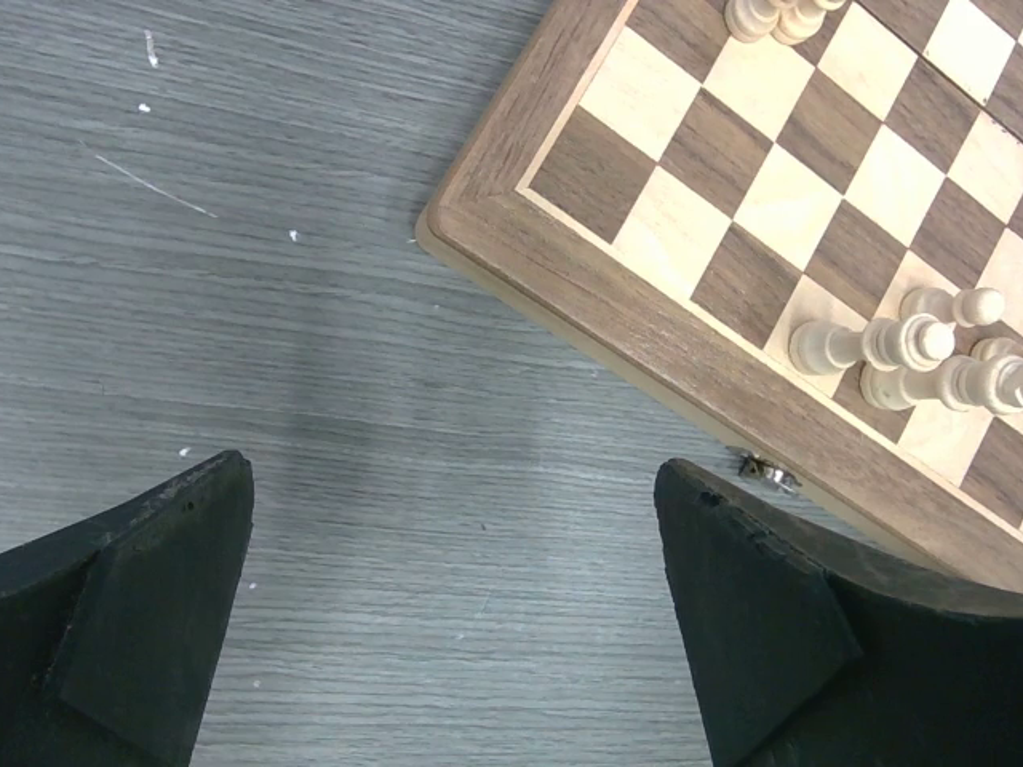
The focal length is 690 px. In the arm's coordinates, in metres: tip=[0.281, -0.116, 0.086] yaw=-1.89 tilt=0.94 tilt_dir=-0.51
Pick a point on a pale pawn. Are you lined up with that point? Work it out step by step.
Pale pawn: pixel (974, 307)
Spot straight below the gripper: (399, 454)
Offset right in the picture ≈ 0.167 m
Offset up in the picture ≈ 0.045 m
Picture right, in the arm's axes = (cos(yaw), sin(yaw)) = (cos(-1.89), sin(-1.89)) = (-0.314, -0.949)
Picture up, in the arm's axes = (-sin(yaw), cos(yaw)) = (0.949, -0.314)
Move = offset right · picture right + offset up · picture up = 0.167 · (-0.314, -0.949) + 0.045 · (0.949, -0.314) = (-0.010, -0.173) m
New position = tip + move = (0.281, -0.116) + (-0.010, -0.173) = (0.271, -0.289) m
Distance to move = √((-0.010)² + (-0.173)²) = 0.173 m
Lined up (within 0.02 m)? 0.173 ≥ 0.02, so no
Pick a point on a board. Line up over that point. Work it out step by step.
Board: pixel (710, 190)
Spot straight below the gripper: (399, 454)
Offset right in the picture ≈ 0.093 m
Offset up in the picture ≈ 0.082 m
Picture right, in the arm's axes = (cos(yaw), sin(yaw)) = (cos(-1.89), sin(-1.89)) = (-0.314, -0.949)
Picture up, in the arm's axes = (-sin(yaw), cos(yaw)) = (0.949, -0.314)
Move = offset right · picture right + offset up · picture up = 0.093 · (-0.314, -0.949) + 0.082 · (0.949, -0.314) = (0.049, -0.114) m
New position = tip + move = (0.281, -0.116) + (0.049, -0.114) = (0.330, -0.230) m
Distance to move = √(0.049² + (-0.114)²) = 0.124 m
Lined up already (within 0.02 m)? 0.124 ≥ 0.02, so no
